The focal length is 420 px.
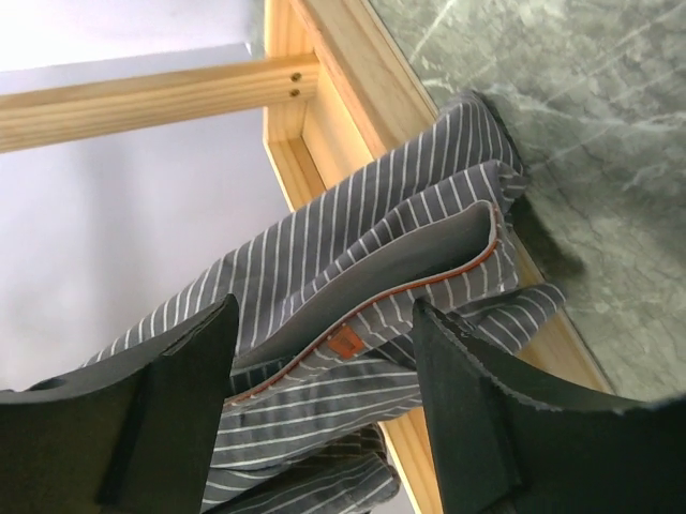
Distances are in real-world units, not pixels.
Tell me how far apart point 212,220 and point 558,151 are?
45.6cm

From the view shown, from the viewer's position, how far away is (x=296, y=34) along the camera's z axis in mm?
392

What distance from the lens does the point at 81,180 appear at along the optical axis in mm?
561

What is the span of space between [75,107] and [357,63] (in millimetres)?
243

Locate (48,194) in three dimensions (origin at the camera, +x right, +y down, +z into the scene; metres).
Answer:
(-0.384, -0.086, 0.544)

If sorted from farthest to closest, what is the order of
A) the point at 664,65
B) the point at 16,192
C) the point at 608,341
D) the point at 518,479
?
1. the point at 16,192
2. the point at 608,341
3. the point at 664,65
4. the point at 518,479

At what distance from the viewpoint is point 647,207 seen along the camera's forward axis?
0.554ft

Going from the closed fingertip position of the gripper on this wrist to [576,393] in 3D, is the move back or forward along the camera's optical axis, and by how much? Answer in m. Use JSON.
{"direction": "back", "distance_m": 0.079}

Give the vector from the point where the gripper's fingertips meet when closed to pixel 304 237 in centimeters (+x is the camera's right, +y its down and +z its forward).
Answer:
(-1.0, -2.7, 3.1)

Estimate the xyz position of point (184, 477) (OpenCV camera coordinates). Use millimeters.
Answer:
(-38, 53, 101)

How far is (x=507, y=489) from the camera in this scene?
0.068 metres

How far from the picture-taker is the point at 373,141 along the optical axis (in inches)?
10.20

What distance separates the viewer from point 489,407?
0.073 m

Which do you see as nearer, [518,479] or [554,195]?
[518,479]

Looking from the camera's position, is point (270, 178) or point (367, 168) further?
point (270, 178)

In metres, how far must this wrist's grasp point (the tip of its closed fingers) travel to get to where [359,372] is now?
0.038

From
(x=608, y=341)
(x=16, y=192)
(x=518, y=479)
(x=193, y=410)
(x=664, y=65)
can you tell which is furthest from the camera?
(x=16, y=192)

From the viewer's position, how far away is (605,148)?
0.178 meters

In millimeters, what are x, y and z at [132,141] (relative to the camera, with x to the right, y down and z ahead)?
(-301, -170, 600)

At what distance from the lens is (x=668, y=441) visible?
1.48 inches

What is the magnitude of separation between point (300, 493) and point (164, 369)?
10.0cm

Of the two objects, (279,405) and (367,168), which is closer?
(279,405)

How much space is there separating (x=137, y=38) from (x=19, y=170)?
0.271m

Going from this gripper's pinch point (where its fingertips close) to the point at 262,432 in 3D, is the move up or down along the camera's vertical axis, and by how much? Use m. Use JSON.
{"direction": "down", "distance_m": 0.050}

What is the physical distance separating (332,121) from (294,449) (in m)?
0.336

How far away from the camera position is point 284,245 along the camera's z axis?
0.178m

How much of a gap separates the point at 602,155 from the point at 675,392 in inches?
4.22
